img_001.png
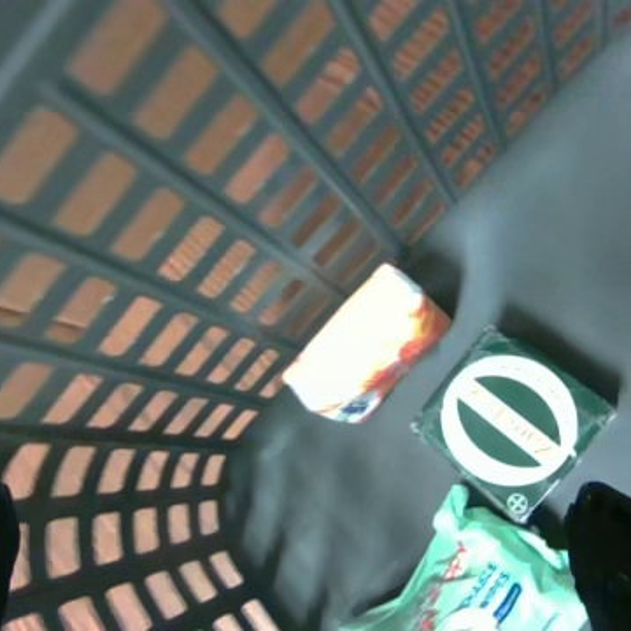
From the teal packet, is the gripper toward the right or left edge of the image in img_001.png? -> left
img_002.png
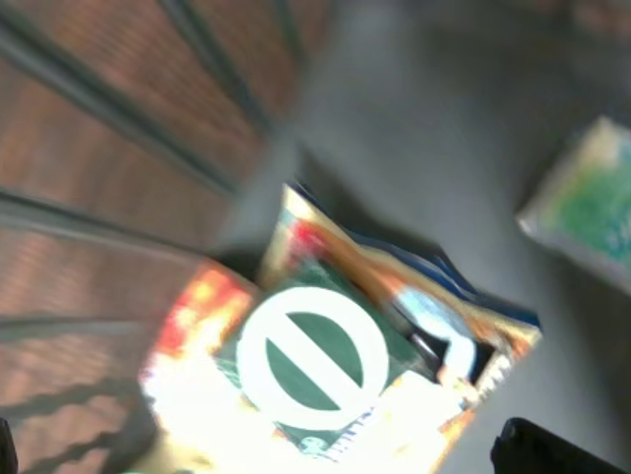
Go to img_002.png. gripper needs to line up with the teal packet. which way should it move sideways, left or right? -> right
